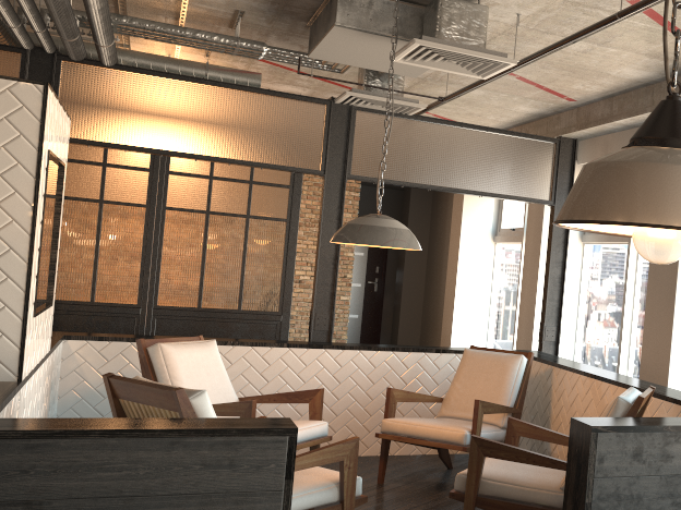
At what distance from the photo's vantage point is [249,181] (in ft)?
29.1

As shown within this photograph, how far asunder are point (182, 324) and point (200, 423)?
5.15 meters

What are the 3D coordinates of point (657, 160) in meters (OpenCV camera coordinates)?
(0.45, -0.15, 1.32)

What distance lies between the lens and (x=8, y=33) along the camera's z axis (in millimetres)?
7817

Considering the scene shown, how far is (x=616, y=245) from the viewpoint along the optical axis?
8462 mm

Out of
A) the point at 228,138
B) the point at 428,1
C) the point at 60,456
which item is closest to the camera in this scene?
the point at 60,456

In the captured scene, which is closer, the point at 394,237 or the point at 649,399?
the point at 649,399

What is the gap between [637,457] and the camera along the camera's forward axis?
392 centimetres

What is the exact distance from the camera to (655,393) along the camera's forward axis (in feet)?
16.9

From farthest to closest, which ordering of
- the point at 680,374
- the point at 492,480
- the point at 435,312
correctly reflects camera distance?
1. the point at 435,312
2. the point at 680,374
3. the point at 492,480

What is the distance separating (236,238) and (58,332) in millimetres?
2133

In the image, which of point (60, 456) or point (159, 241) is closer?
point (60, 456)

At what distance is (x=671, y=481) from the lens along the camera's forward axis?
12.9 feet

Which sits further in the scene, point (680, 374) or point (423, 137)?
point (423, 137)

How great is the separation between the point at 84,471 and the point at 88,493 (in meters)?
0.08

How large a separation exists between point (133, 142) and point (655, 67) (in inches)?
151

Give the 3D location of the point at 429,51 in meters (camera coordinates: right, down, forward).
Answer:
(0.49, -1.19, 5.54)

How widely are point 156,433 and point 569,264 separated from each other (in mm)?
6197

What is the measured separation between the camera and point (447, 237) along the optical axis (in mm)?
13590

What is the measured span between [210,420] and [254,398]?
2.56 m

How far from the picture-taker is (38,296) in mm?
5169

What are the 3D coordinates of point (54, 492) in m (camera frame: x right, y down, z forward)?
(-0.88, 0.79, 3.56)

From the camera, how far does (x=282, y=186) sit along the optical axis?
892 centimetres
